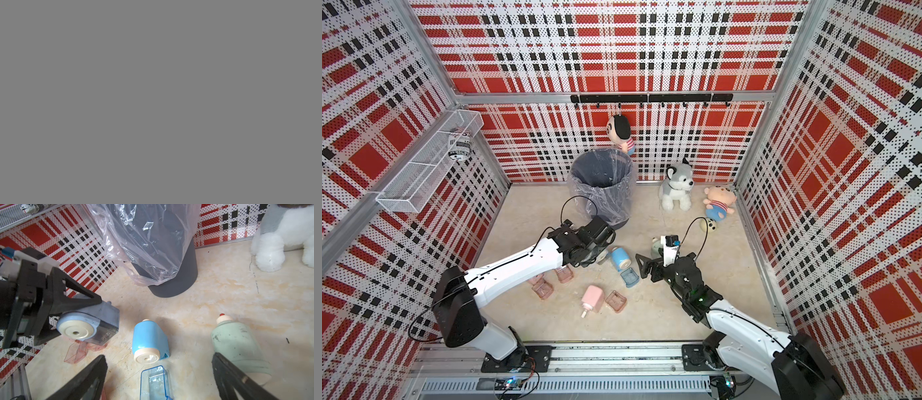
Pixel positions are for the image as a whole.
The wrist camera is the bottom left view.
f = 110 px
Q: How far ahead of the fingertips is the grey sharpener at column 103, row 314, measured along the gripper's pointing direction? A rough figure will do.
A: The grey sharpener at column 103, row 314 is 4 inches ahead.
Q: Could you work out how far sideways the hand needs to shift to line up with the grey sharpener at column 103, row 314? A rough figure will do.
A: 4 inches to the left.
